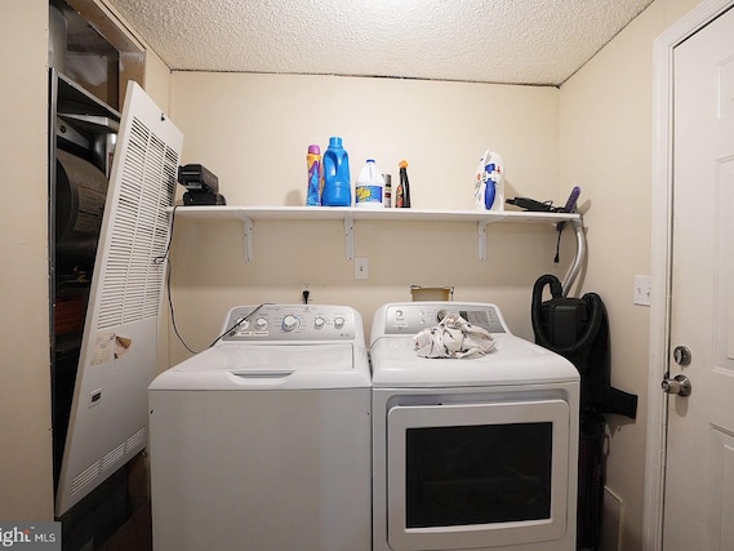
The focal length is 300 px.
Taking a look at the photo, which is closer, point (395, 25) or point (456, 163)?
point (395, 25)

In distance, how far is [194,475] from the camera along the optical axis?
1.01 m

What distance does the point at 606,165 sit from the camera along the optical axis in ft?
4.59

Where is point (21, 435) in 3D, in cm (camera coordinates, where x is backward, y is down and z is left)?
(-100, 49, 106)

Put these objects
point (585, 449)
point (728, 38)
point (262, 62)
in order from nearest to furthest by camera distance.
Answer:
point (728, 38), point (585, 449), point (262, 62)

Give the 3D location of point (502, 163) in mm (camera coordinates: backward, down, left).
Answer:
(-1622, -619, -752)

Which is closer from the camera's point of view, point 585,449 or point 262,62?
point 585,449

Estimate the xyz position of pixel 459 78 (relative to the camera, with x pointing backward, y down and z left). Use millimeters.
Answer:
(-1744, -1160, -552)

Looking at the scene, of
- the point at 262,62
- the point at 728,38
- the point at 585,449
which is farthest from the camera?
the point at 262,62

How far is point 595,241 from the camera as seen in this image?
58.2 inches

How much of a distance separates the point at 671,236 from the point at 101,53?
2.70 m

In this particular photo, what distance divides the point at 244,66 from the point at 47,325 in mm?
1530

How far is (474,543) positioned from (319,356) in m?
0.84

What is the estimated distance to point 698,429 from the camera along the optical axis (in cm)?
101

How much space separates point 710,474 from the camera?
0.97 meters

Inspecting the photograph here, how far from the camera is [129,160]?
1252mm

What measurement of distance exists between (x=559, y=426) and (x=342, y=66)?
1983mm

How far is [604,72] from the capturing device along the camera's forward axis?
1420mm

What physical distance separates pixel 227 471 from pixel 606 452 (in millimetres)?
1666

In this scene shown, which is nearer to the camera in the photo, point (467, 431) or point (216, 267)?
point (467, 431)

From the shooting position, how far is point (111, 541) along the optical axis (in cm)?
141

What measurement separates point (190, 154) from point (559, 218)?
2.09m

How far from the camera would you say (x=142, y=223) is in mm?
1387
